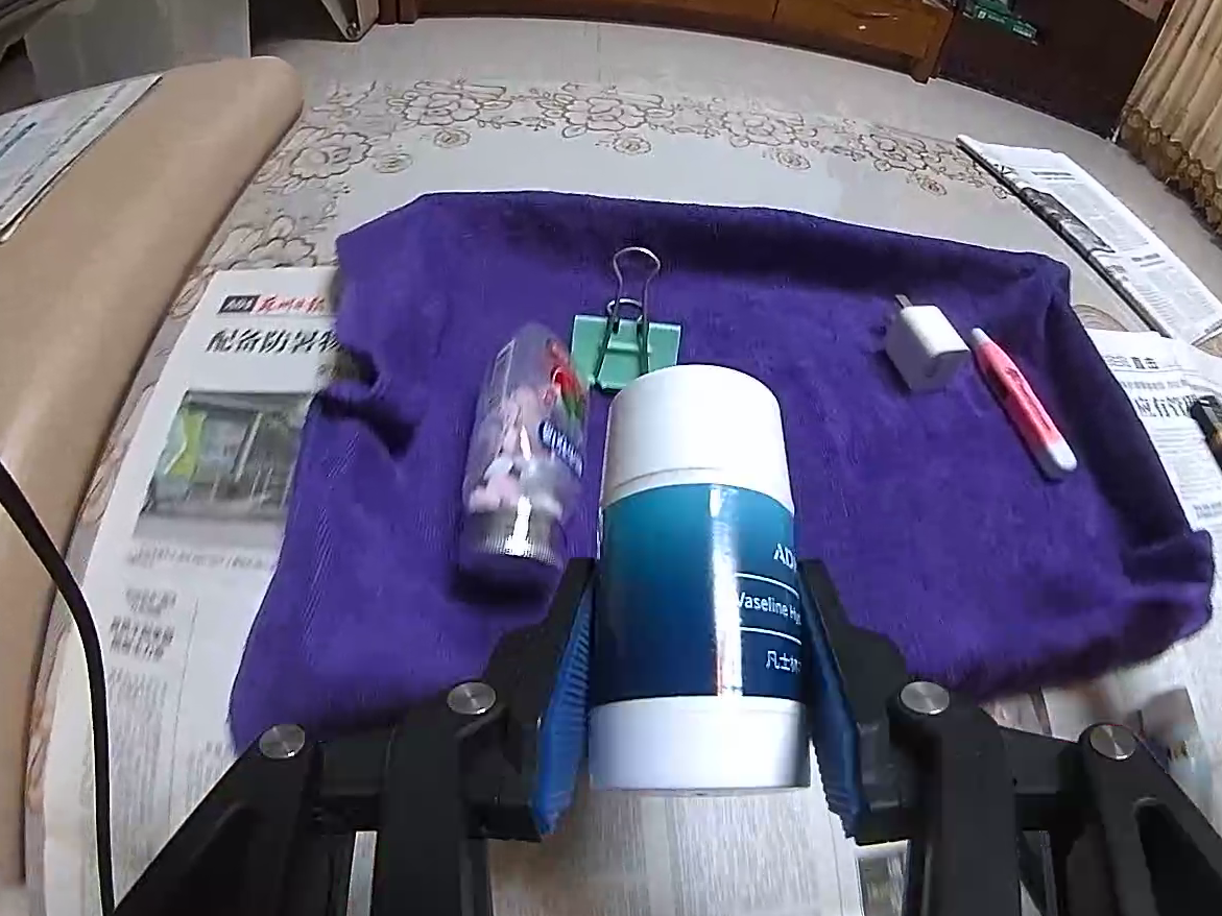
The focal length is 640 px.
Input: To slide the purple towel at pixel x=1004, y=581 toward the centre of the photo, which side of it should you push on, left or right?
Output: right
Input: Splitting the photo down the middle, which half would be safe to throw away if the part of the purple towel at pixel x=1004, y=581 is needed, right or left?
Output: left
